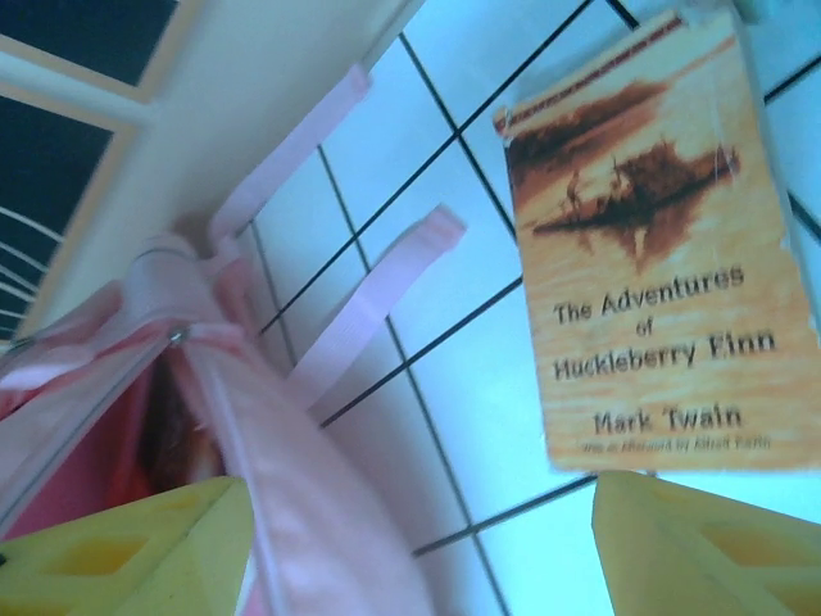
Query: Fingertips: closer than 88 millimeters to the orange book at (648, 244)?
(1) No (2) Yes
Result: 1
